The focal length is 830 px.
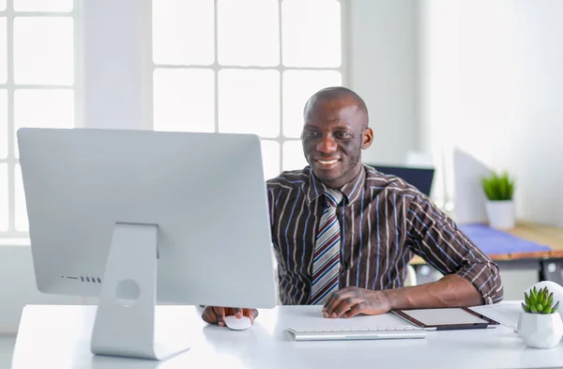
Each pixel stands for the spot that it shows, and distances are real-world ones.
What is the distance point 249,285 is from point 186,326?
1.11 ft

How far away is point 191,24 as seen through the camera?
16.6 feet

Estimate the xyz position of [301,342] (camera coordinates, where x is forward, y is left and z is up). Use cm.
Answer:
(176, -4, -33)

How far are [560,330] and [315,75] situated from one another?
3.58 meters

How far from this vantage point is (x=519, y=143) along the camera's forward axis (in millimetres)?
3994

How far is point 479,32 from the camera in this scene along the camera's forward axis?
4375 millimetres

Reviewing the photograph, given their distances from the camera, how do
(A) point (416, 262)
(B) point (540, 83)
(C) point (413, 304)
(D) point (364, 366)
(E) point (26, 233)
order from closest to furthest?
(D) point (364, 366)
(C) point (413, 304)
(A) point (416, 262)
(B) point (540, 83)
(E) point (26, 233)

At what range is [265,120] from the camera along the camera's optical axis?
5.14 metres

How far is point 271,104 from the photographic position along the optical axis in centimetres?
512

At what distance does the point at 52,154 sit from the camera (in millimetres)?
1650

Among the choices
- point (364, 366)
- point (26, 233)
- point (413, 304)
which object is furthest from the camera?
point (26, 233)

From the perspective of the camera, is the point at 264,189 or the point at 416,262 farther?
the point at 416,262

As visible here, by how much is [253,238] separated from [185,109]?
3548 mm

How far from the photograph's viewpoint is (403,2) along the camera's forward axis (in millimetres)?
5086

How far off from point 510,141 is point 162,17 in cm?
223

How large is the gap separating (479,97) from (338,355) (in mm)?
2992

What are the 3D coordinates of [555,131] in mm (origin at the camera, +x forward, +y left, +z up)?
(3631, -1197, 229)

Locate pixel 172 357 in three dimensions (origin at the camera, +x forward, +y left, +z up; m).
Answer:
(1.64, 0.22, -0.34)

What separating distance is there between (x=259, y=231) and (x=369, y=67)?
3.59 m

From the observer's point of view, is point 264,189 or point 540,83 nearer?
point 264,189

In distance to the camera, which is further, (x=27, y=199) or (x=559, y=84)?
(x=559, y=84)

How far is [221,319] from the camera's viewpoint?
1909 millimetres

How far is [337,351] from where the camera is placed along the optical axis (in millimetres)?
1681
